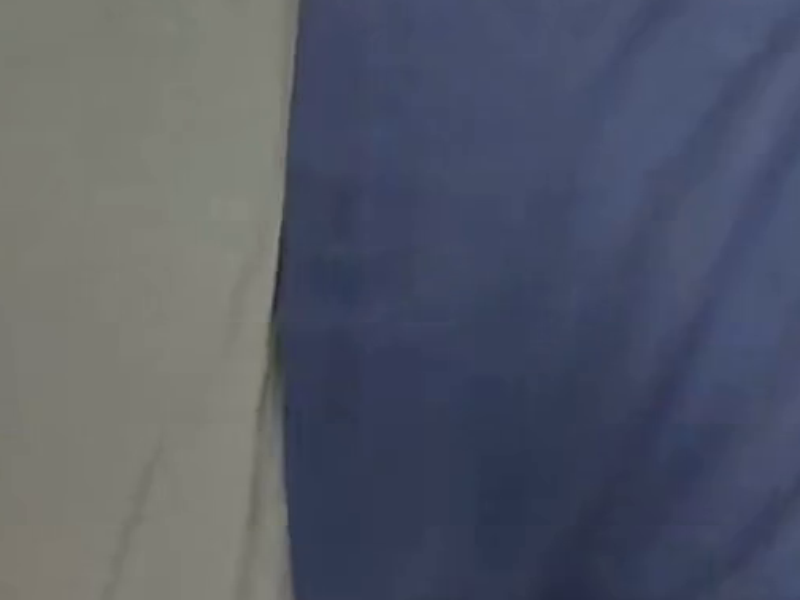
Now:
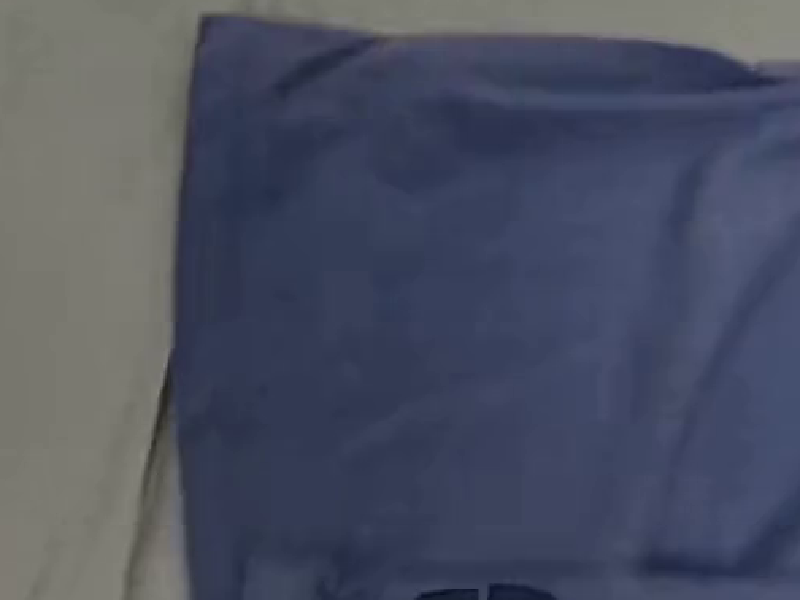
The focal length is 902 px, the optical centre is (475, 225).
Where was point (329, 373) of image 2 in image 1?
[417, 224]
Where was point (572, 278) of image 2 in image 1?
[622, 151]
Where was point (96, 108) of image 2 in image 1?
[178, 7]
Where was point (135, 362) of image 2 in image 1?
[236, 216]
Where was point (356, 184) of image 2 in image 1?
[425, 71]
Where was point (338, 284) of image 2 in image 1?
[418, 151]
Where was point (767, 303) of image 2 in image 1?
[791, 178]
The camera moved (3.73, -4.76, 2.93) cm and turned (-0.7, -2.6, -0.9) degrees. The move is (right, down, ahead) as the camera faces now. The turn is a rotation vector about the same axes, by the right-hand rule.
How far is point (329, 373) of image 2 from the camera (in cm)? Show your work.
In image 1: (417, 224)
Lens distortion: small
With the camera's turn undone = (417, 224) rotated by (0.7, 2.6, 0.9) degrees = (458, 212)
Shift in y = 212 - 373 = -161 px
Pixels from centre = 212 - 225 = -13 px
Depth = (focal length * move down - pixels from centre * move ahead) / shift = (902 * (-4.76) - (-13) * 2.93) / (-161) = (-4293.52 - (-38.09)) / (-161) = -4255.43 / (-161) = 26.4 cm
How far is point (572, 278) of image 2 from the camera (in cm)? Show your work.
In image 1: (622, 151)
Lens distortion: small
With the camera's turn undone = (622, 151) rotated by (0.7, 2.6, 0.9) degrees = (666, 142)
Shift in y = 142 - 278 = -136 px
Pixels from centre = 142 - 225 = -83 px
Depth = (focal length * move down - pixels from centre * move ahead) / shift = (902 * (-4.76) - (-83) * 2.93) / (-136) = (-4293.52 - (-243.19)) / (-136) = -4050.33 / (-136) = 29.8 cm
